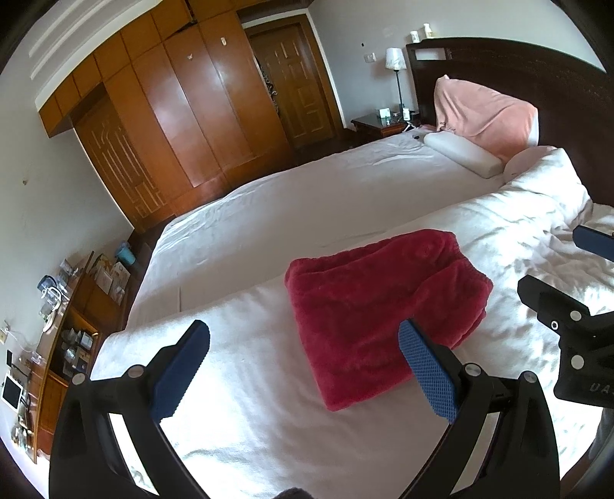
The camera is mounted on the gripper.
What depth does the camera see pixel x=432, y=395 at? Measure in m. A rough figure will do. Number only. 0.07
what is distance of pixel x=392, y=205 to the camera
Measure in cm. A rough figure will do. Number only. 81
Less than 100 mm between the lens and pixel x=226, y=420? No.
